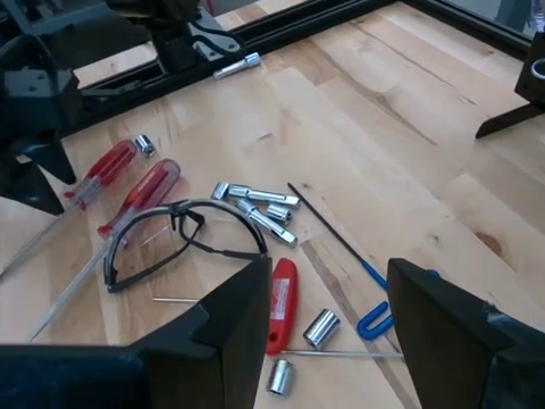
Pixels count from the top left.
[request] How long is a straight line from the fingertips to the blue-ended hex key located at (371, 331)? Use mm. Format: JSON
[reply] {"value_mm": 182}
